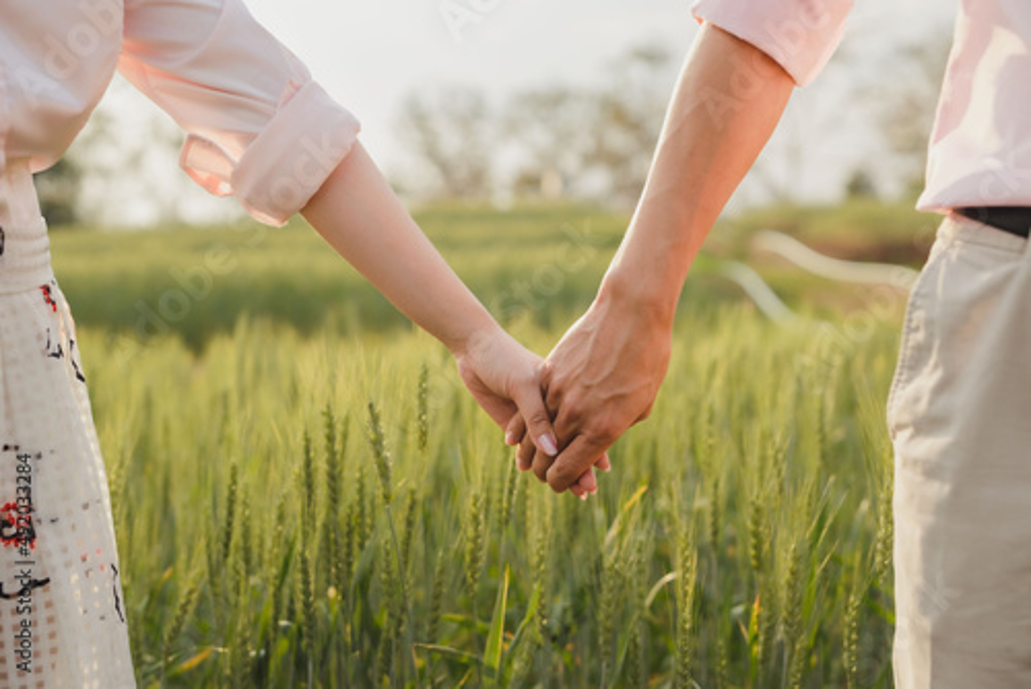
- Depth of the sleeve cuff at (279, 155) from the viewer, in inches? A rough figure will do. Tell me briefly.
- 52 in.
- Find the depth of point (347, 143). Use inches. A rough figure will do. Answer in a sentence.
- I'd estimate 52 in.
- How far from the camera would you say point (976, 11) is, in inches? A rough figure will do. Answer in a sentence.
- I'd estimate 45 in.
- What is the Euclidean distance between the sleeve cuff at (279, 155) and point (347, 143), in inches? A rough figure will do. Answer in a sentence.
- I'd say 2 in.
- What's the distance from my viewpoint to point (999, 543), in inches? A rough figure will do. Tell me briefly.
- Depth: 44 in.
